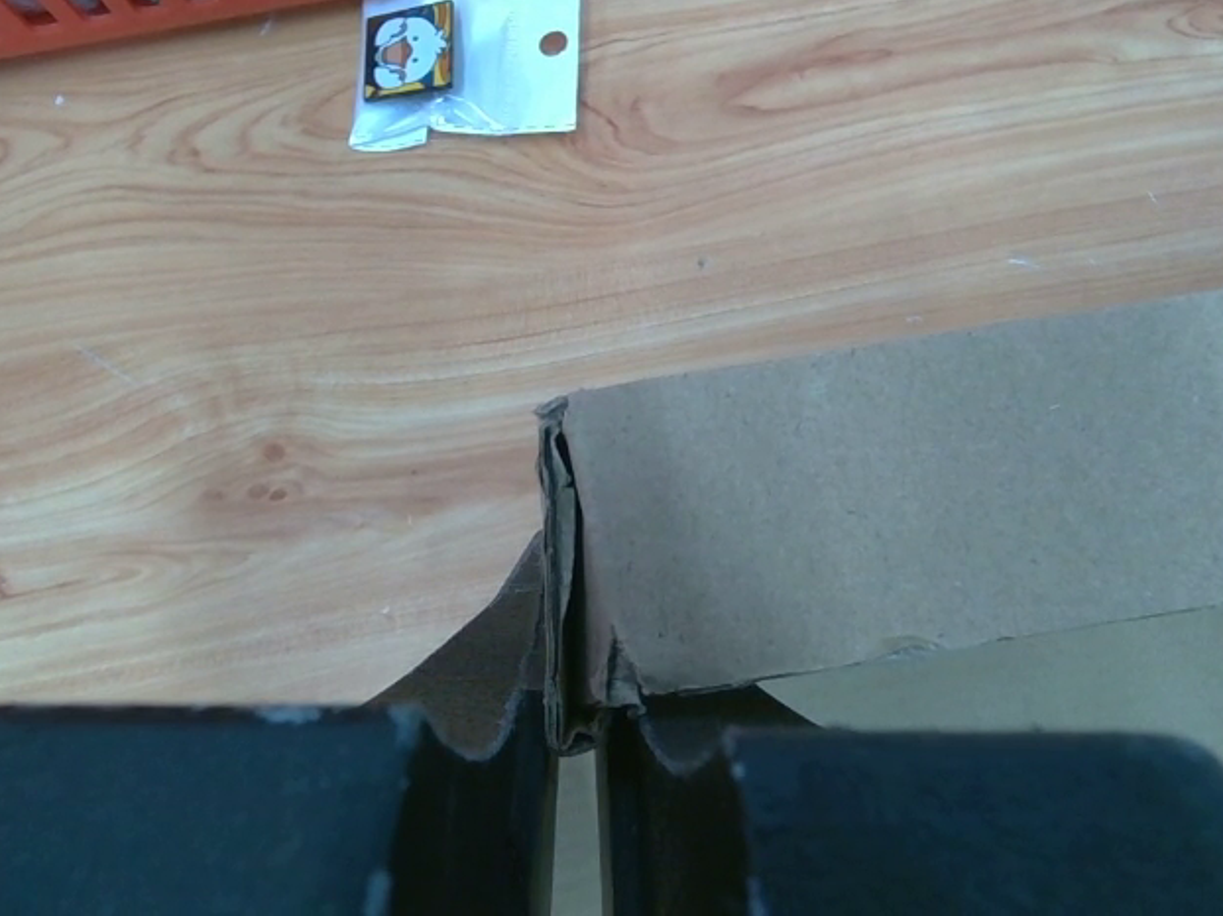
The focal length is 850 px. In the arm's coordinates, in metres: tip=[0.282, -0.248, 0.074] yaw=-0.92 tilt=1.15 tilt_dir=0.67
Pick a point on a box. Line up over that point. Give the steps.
Box: at (997, 484)
Going straight down, the gripper lands at: (579, 551)
Gap right in the image ≈ 0.041 m
Gap up in the image ≈ -0.004 m
Image right, in the arm's axes = (cos(yaw), sin(yaw)) = (cos(-0.92), sin(-0.92)) = (0.606, -0.796)
Image up, in the arm's axes = (-sin(yaw), cos(yaw)) = (0.796, 0.606)
Move = gap right × image right + gap up × image up = 0.041 × (0.606, -0.796) + (-0.004) × (0.796, 0.606) = (0.022, -0.035) m
Goal = tip + move = (0.282, -0.248) + (0.022, -0.035) = (0.304, -0.283) m
Length of the move = √(0.022² + (-0.035)²) = 0.041 m
Lined up before moving (within 0.02 m)? 0.041 ≥ 0.02, so no
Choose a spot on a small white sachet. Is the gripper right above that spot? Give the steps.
Small white sachet: at (466, 52)
Going straight down, the gripper lands at: (579, 551)
Gap right in the image ≈ -0.036 m
Gap up in the image ≈ 0.146 m
Image right, in the arm's axes = (cos(yaw), sin(yaw)) = (cos(-0.92), sin(-0.92)) = (0.606, -0.796)
Image up, in the arm's axes = (-sin(yaw), cos(yaw)) = (0.796, 0.606)
Move = gap right × image right + gap up × image up = -0.036 × (0.606, -0.796) + 0.146 × (0.796, 0.606) = (0.094, 0.117) m
Goal = tip + move = (0.282, -0.248) + (0.094, 0.117) = (0.376, -0.131) m
Length of the move = √(0.094² + 0.117²) = 0.150 m
Lined up (within 0.02 m)? 0.150 ≥ 0.02, so no
